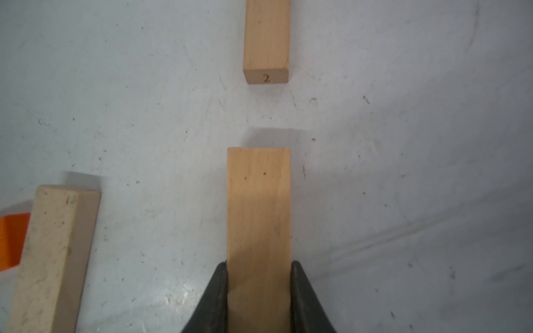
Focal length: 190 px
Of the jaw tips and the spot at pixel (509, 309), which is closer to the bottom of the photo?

The spot at pixel (509, 309)

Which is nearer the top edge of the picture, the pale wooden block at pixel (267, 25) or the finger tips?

The pale wooden block at pixel (267, 25)

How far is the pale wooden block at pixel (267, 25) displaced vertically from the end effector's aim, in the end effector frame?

Up 10.6 cm

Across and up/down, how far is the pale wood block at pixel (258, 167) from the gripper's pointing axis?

Left 0.1 cm, up 4.9 cm

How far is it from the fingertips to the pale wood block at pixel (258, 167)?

5.1 cm

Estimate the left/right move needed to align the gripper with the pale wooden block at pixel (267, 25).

Right 0.3 cm

